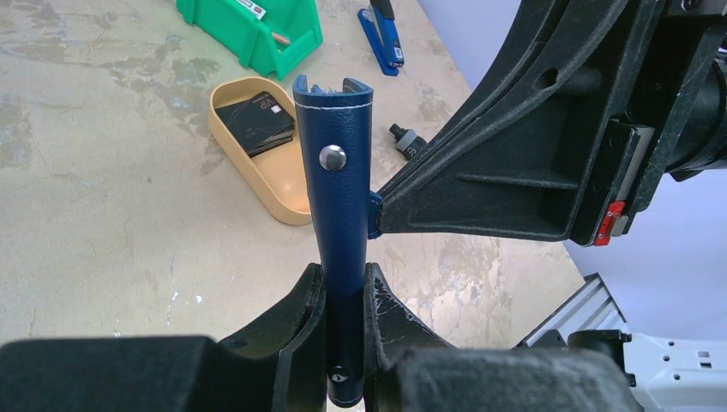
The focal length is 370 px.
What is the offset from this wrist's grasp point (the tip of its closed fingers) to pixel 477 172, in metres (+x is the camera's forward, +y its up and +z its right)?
(-0.004, 0.040, 0.050)

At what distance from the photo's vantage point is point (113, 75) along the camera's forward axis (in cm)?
41.3

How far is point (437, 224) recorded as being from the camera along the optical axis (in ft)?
0.49

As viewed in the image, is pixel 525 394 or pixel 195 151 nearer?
pixel 525 394

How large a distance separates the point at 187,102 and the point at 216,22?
121mm

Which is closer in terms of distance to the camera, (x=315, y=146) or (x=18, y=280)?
(x=315, y=146)

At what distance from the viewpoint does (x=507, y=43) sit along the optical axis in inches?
6.04

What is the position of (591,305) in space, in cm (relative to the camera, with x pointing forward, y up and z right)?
(66.2, -17.4, 40.4)

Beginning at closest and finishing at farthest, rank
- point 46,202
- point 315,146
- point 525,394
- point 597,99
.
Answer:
point 525,394 → point 315,146 → point 597,99 → point 46,202

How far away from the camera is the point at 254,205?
0.43 metres

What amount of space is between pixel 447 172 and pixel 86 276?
0.34 meters

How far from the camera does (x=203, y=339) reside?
34 millimetres

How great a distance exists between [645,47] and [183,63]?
491 millimetres

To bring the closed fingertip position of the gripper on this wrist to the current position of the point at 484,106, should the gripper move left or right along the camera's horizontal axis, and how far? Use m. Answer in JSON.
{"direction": "right", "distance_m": 0.053}

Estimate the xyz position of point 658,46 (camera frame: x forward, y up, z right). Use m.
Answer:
(0.128, 0.057, 0.102)

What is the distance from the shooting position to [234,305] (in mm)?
376

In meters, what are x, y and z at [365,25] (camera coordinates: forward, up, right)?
(0.675, 0.339, -0.006)

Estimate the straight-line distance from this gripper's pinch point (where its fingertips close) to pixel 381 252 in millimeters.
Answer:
346

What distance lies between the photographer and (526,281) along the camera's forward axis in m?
0.61

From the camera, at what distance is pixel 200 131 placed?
0.44 m

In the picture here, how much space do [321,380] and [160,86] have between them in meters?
0.46

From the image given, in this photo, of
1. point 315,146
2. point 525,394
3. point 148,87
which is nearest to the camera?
point 525,394

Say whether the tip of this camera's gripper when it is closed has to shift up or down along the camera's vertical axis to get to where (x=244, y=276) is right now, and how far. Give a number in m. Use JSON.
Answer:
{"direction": "down", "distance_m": 0.047}

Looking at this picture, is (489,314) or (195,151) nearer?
(195,151)

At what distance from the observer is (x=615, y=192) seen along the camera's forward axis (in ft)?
0.45

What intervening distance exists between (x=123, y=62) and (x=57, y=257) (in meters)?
0.24

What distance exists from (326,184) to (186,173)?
1.211ft
